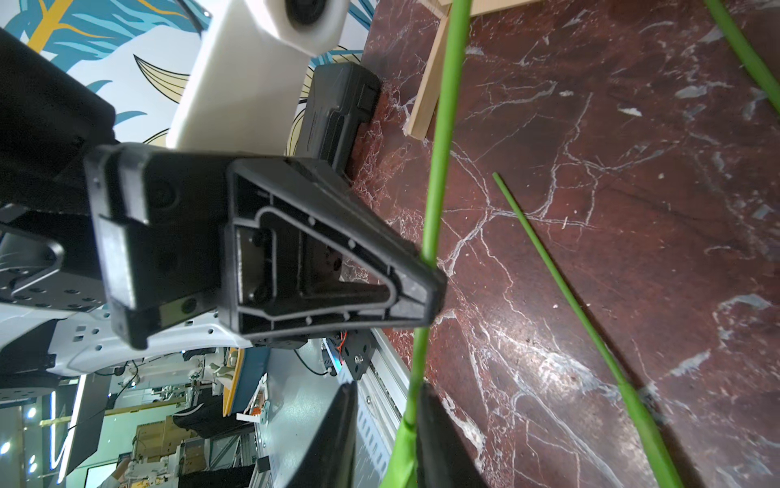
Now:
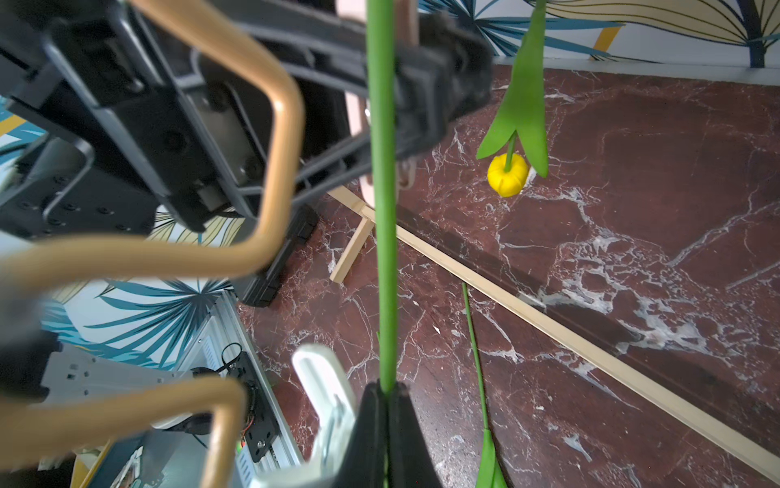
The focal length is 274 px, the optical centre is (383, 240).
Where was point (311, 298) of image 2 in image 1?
[388, 178]
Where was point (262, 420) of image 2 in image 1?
[356, 333]
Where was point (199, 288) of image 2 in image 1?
hidden
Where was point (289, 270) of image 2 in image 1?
[358, 162]
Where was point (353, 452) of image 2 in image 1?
on the gripper
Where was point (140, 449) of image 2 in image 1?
[265, 375]
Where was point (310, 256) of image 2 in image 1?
[378, 132]
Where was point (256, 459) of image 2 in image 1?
[357, 376]
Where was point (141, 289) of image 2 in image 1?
hidden
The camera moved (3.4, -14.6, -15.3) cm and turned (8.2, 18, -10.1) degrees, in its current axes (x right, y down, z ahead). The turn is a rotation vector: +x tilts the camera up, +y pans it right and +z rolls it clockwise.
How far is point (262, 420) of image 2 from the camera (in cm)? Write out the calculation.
Same point in image 1: (356, 333)
Lens distortion: small, but non-square pixels can throw off triangulation
Depth ≈ 51.6 cm
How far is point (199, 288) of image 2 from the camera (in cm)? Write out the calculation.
Same point in image 1: hidden, so can't triangulate
Depth ≈ 71.6 cm
